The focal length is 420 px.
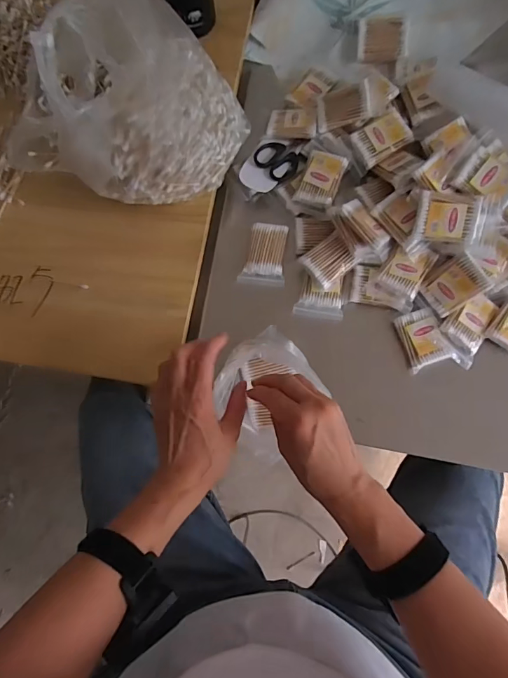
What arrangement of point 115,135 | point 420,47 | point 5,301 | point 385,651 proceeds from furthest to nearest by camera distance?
point 420,47
point 5,301
point 115,135
point 385,651

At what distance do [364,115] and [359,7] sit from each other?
17.0 centimetres

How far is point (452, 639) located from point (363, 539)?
8.0 centimetres

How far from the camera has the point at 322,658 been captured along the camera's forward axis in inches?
13.46

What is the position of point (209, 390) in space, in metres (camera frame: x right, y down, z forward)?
(-0.041, 0.047, 0.382)

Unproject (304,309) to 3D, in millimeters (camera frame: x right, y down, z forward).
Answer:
(68, -39, 584)

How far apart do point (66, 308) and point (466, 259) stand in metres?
0.51

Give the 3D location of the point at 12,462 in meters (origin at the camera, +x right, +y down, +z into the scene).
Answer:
(-0.580, 0.297, 0.988)

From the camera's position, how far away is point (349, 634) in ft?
1.29

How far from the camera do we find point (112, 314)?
22.06 inches

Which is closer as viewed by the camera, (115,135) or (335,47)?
(115,135)

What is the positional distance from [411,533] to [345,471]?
6.6cm

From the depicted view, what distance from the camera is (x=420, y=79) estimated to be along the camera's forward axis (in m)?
0.59

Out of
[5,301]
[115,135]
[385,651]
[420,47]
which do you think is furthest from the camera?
[420,47]

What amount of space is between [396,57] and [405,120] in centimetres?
10.9

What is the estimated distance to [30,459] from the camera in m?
1.00

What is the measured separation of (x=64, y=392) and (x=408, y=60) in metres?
0.96

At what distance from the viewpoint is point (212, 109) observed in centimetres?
51.4

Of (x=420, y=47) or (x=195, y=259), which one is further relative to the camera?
(x=420, y=47)

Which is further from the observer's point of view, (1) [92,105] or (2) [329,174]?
(2) [329,174]

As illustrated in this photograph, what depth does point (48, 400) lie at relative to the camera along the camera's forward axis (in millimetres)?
1019

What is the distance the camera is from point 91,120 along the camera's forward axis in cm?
43.7

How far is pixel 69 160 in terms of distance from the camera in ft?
1.55
